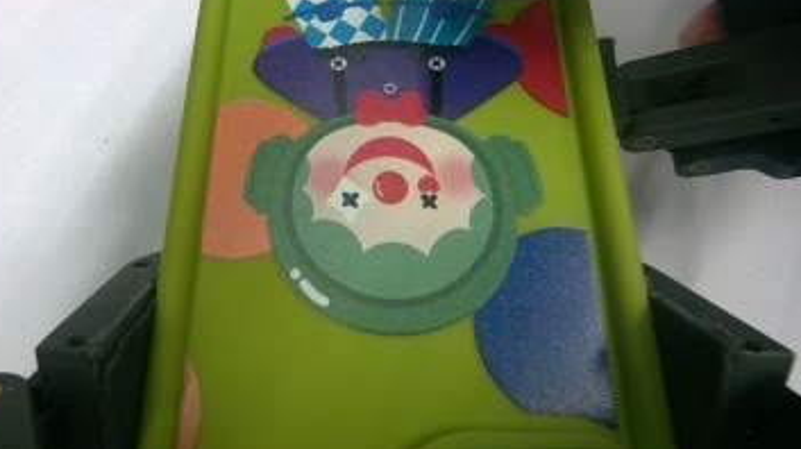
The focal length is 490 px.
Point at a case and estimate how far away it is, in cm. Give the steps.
Position in the image: (391, 348)
Edges: (166, 244), (636, 244)
Size in the image = 636 - 166 = 470 px
Actual size ~ 7.3 cm
Distance = focal length * actual size / size in the image = 490 * 7.3 / 470 = 7.6 cm
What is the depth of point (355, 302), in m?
0.074
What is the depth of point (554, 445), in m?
0.066
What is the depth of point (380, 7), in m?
0.087
